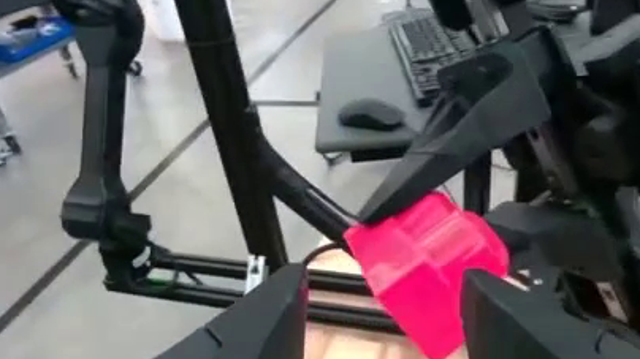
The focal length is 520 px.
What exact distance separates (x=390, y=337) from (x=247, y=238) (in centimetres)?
20.7

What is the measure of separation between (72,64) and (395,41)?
3.765 meters

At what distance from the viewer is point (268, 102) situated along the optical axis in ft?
10.602

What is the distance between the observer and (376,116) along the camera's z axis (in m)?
0.890

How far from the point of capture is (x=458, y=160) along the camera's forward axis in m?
0.185

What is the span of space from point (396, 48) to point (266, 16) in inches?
150.72

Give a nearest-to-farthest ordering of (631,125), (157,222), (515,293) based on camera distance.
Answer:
(515,293) → (631,125) → (157,222)

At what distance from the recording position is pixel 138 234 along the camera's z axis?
70.6cm

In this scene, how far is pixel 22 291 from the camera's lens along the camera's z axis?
2095mm

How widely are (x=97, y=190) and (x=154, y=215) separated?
6.089ft

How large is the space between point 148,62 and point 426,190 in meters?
4.484

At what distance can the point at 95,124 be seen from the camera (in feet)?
2.148

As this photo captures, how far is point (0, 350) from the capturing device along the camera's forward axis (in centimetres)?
184.9

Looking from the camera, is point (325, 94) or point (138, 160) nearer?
point (325, 94)

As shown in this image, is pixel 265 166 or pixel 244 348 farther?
pixel 265 166

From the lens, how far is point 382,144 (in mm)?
868

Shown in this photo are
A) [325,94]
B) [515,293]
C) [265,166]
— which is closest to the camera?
[515,293]

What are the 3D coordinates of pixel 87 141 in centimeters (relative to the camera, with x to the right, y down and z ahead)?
(-29.3, -4.7, 66.0)

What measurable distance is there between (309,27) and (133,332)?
10.270 ft

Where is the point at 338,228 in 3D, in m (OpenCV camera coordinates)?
(0.020, 0.053, 0.552)

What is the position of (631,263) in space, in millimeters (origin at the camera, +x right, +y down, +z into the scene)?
(120, 32, 193)

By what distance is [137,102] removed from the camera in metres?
3.634

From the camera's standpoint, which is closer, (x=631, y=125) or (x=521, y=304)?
(x=521, y=304)
